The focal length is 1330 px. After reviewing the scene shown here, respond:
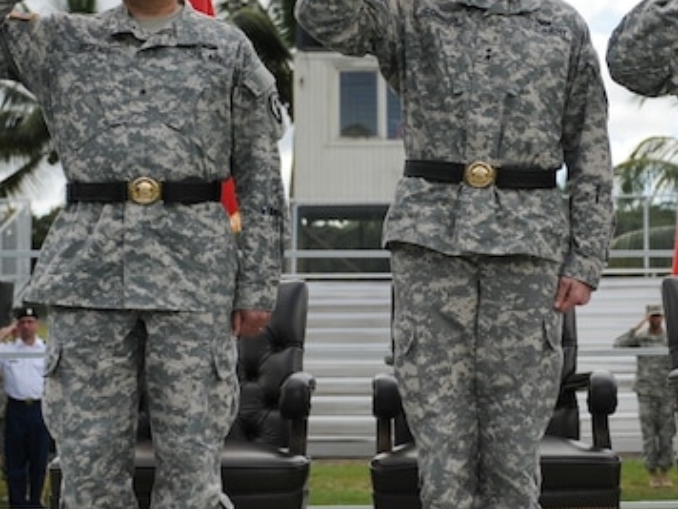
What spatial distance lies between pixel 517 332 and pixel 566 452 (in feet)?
2.14

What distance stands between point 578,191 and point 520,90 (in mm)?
332

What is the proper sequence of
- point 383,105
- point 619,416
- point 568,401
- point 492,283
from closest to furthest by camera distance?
point 492,283, point 568,401, point 619,416, point 383,105

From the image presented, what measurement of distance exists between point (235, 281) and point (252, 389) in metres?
1.28

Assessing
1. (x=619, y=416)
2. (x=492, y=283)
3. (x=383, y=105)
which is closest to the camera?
(x=492, y=283)

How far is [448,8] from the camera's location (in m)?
3.51

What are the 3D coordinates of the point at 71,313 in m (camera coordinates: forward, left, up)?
(3.48, 0.67, -0.15)

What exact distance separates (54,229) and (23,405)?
6492mm

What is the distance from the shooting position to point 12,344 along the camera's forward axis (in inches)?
454

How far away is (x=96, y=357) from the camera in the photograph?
3.45 meters

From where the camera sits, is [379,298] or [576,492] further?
[379,298]

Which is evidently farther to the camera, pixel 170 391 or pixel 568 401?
pixel 568 401

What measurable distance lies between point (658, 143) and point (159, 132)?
20.2 m

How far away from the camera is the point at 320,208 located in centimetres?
1902

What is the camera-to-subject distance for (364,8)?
3.47 meters

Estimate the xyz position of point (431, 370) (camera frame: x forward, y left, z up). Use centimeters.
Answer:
(346, -24, -30)

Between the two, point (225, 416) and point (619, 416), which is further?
point (619, 416)

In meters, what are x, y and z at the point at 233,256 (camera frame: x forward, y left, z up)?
(3.57, 0.28, 0.00)

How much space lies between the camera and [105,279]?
11.3 feet

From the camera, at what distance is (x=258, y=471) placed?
3.93m

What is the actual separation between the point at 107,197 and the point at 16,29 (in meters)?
0.54

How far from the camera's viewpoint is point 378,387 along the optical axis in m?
4.21

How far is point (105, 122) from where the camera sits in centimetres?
349
